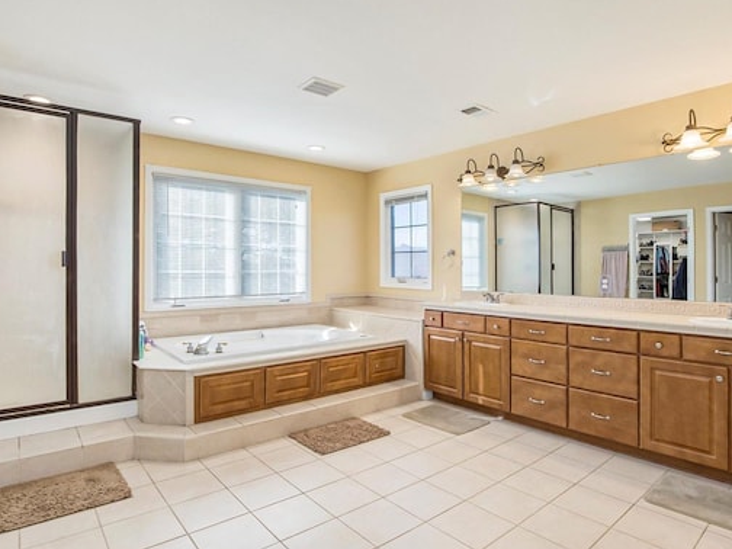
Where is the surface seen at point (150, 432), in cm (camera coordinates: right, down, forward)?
(-148, 108, 312)

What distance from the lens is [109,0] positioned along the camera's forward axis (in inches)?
80.8

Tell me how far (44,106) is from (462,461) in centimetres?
382

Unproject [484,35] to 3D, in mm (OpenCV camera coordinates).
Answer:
(620, -1251, 2315)

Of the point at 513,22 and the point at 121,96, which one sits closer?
the point at 513,22

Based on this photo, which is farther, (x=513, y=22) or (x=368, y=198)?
(x=368, y=198)

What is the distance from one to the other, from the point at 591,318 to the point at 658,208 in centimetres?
102

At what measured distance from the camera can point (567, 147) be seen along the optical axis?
372cm

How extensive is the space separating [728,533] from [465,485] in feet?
4.22

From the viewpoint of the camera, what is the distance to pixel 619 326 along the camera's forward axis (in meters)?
3.04

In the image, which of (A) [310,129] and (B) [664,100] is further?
(A) [310,129]

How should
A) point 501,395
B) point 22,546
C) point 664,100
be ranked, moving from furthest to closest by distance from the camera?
point 501,395, point 664,100, point 22,546

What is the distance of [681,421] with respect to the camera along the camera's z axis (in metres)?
2.78

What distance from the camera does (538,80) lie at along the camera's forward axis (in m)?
2.86

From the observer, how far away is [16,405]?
10.1 feet

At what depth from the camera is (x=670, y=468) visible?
2904 mm

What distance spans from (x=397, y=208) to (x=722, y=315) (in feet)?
10.8

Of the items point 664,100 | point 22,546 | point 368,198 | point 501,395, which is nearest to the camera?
point 22,546

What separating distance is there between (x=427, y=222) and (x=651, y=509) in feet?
10.6

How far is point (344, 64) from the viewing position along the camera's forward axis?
8.81ft

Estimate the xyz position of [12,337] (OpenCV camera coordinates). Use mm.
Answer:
(-2399, 427, 3079)

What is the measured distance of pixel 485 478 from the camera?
280 centimetres

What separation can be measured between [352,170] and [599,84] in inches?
126
